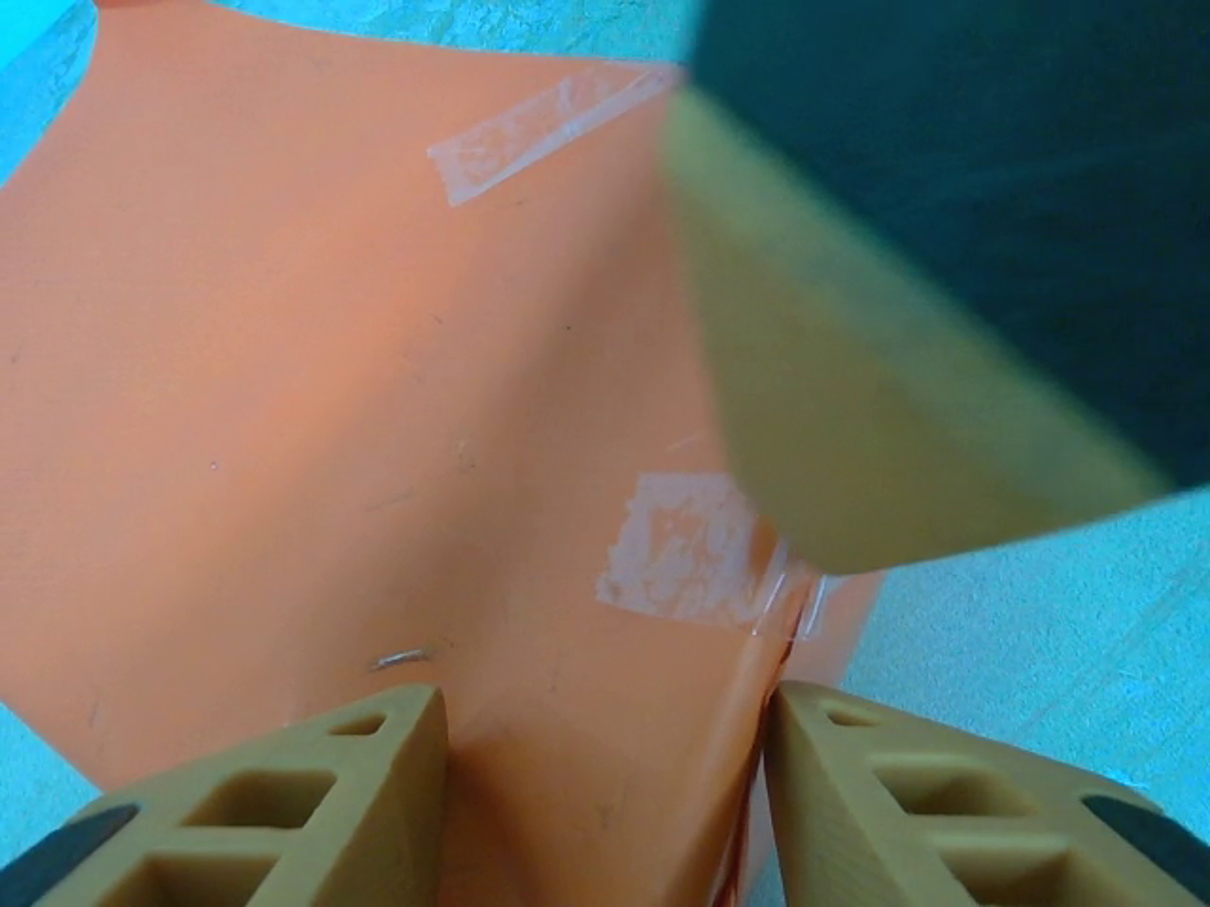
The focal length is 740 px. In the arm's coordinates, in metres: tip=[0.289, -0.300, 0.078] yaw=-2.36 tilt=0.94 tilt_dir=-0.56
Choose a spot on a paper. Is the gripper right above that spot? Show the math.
Paper: pixel (322, 378)
Where the gripper would land: (603, 717)
Offset right in the image ≈ -0.046 m
Offset up in the image ≈ 0.053 m
Image right, in the arm's axes = (cos(yaw), sin(yaw)) = (cos(-2.36), sin(-2.36)) = (-0.710, -0.704)
Image up, in the arm's axes = (-sin(yaw), cos(yaw)) = (0.704, -0.710)
Move = offset right × image right + offset up × image up = -0.046 × (-0.710, -0.704) + 0.053 × (0.704, -0.710) = (0.070, -0.005) m
New position = tip + move = (0.289, -0.300) + (0.070, -0.005) = (0.359, -0.305) m
Length of the move = √(0.070² + (-0.005)²) = 0.070 m
Lined up (within 0.02 m)? 0.070 ≥ 0.02, so no
